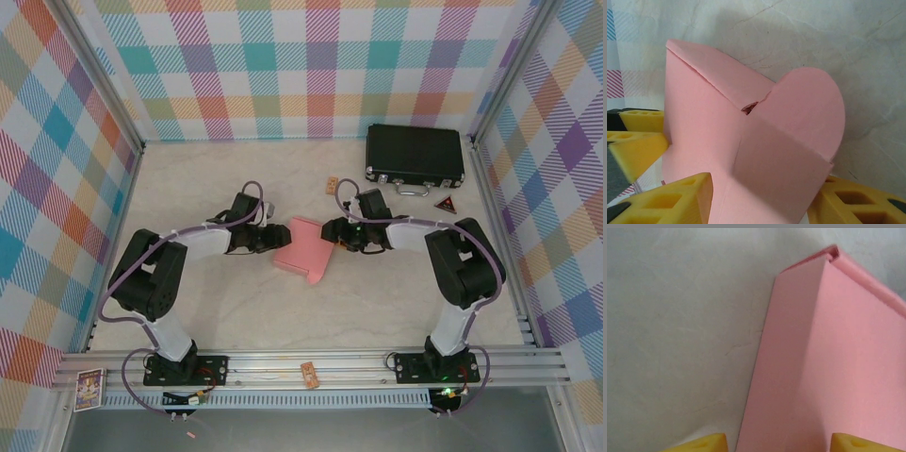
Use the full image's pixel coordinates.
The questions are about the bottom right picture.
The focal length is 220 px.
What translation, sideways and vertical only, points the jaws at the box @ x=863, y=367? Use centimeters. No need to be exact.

4 centimeters right; 2 centimeters up

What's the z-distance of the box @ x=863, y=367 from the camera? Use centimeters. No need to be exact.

11 centimeters

